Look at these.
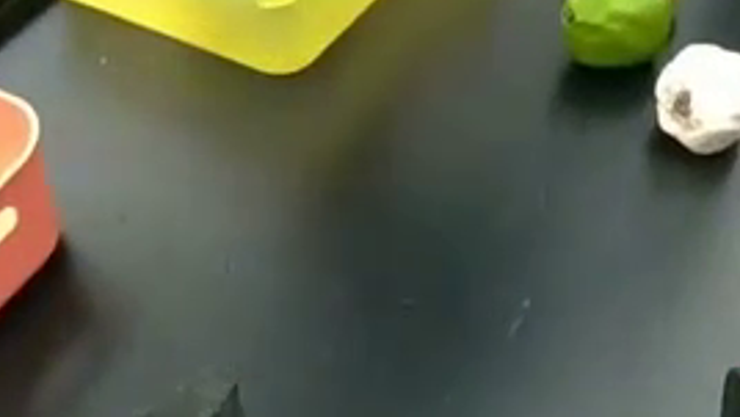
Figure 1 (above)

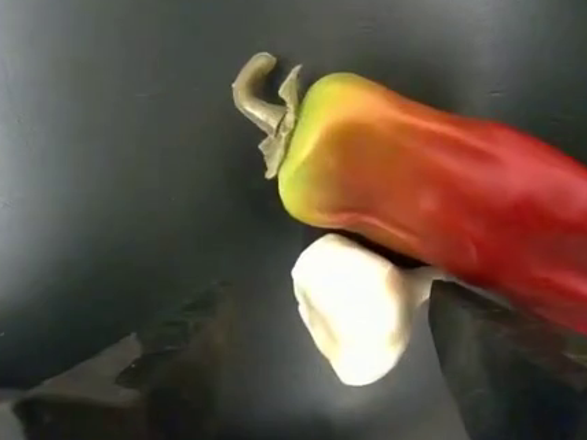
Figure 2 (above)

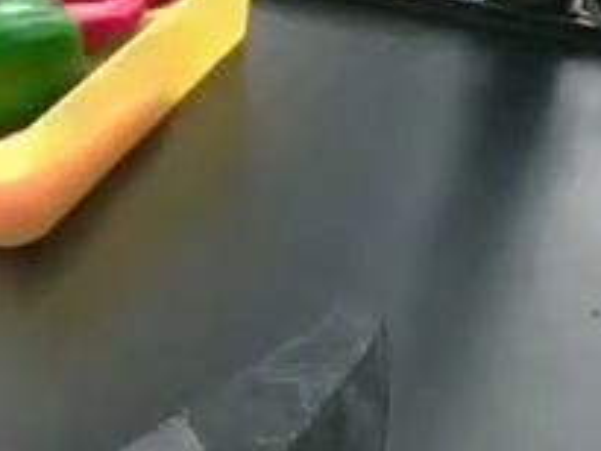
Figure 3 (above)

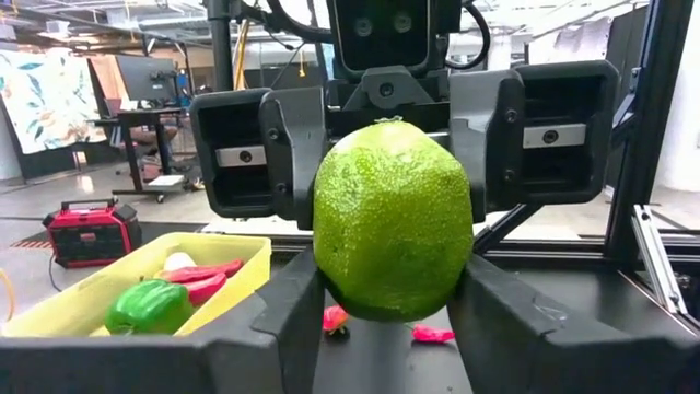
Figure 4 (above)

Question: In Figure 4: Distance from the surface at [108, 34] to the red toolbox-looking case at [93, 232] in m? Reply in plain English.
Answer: A straight line from the red toolbox-looking case at [93, 232] to the surface at [108, 34] would be 3.965 m long.

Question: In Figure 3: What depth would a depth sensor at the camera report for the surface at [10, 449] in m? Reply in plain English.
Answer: Along the camera's viewing axis, the surface at [10, 449] is 0.391 m out.

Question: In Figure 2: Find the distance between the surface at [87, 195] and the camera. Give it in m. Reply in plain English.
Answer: The range from the camera to the surface at [87, 195] is 0.138 m.

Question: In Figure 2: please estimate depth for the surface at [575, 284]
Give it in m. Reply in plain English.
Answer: The surface at [575, 284] is at a depth of 0.091 m.

